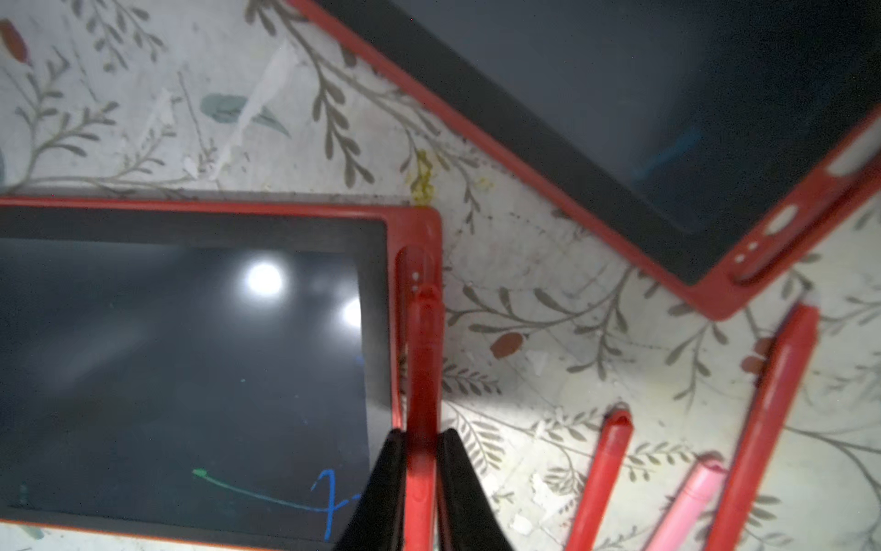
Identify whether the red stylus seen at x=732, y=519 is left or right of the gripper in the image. right
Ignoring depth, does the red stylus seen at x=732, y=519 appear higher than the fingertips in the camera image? no
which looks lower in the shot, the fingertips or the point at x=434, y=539 the point at x=434, y=539
